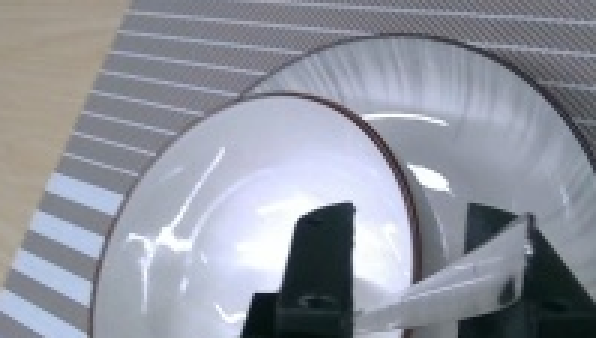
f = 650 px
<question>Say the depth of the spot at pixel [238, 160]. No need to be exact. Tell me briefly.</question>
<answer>Somewhere near 0.21 meters.</answer>
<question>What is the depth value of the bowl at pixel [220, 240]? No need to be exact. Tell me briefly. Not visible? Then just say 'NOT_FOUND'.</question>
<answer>Depth: 0.22 meters.</answer>
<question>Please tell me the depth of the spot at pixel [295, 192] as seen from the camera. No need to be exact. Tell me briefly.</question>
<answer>Estimated at 0.22 meters.</answer>
